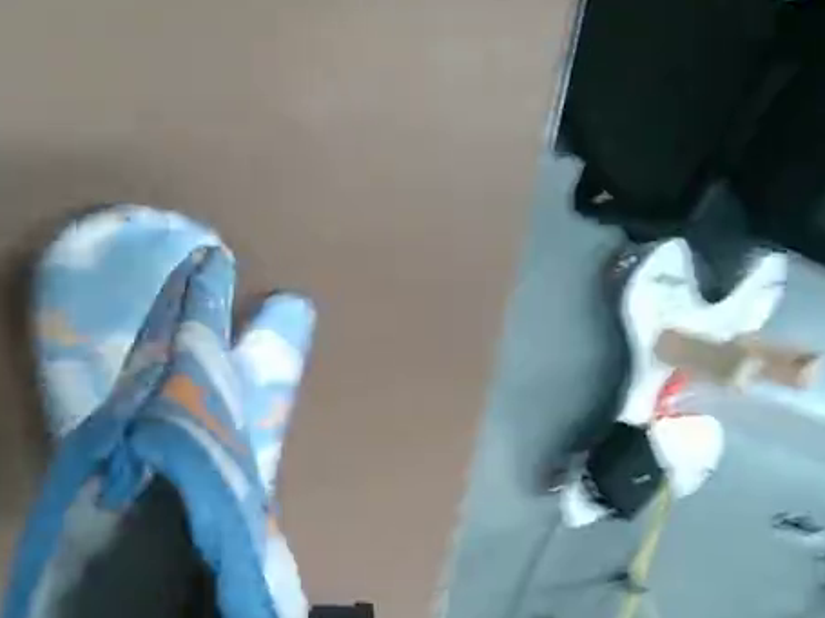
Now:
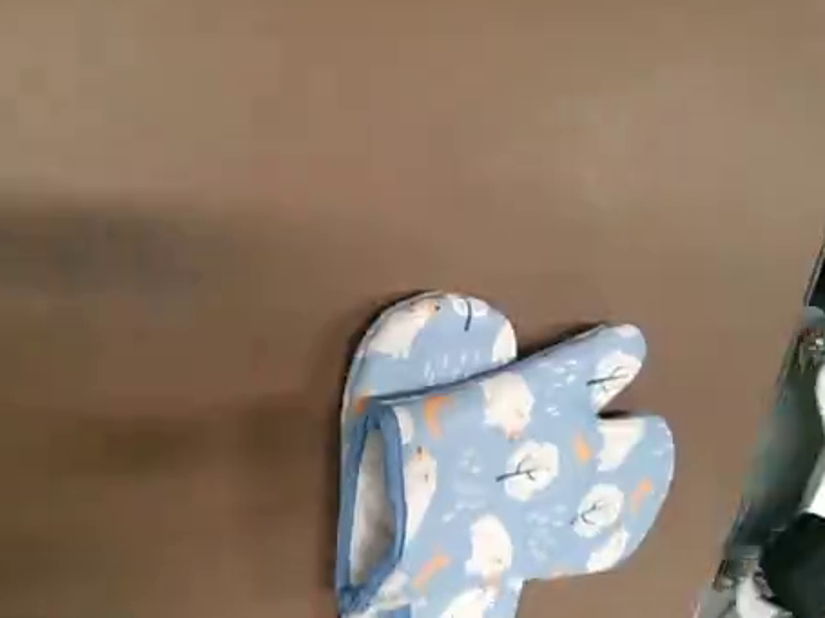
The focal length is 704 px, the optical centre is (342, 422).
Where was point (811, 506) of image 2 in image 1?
[622, 415]
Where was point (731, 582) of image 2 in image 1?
[558, 487]
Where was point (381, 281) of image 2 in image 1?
[56, 200]
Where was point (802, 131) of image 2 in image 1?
[503, 48]
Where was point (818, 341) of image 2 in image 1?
[624, 262]
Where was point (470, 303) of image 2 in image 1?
[164, 217]
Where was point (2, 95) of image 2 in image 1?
out of view
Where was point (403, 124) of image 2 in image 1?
[61, 31]
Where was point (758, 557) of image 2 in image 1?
[586, 462]
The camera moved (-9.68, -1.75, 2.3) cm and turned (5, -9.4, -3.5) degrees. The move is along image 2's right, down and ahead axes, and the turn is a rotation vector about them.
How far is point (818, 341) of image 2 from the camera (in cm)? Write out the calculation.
Same point in image 1: (624, 262)
Lens distortion: small
Corrected for the turn = (624, 262) rotated by (-5, 9.4, 3.5) degrees = (771, 337)
Shift in x = 771 - 818 = -47 px
Pixels from centre = 771 - 342 = 429 px
Depth = (focal length × move right - pixels from centre × move ahead) / shift = (704 × (-9.68) - 429 × 2.3) / (-47) = (-6814.72 - 986.7) / (-47) = -7801.42 / (-47) = 166.0 cm
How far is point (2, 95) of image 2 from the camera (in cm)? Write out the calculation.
Same point in image 1: out of view, so can't triangulate
Depth ≈ 27.3 cm
